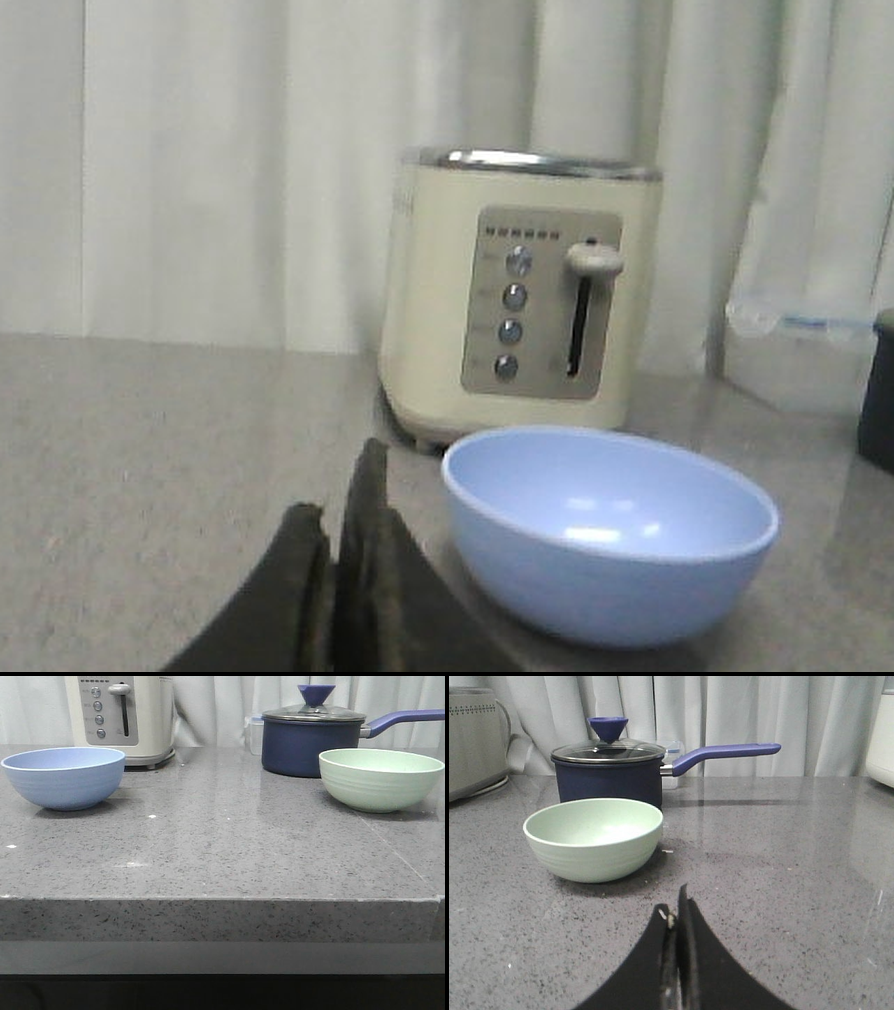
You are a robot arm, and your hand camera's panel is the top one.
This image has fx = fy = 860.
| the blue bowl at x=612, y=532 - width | 11.5 centimeters. |
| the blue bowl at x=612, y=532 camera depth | 41.0 centimeters. |
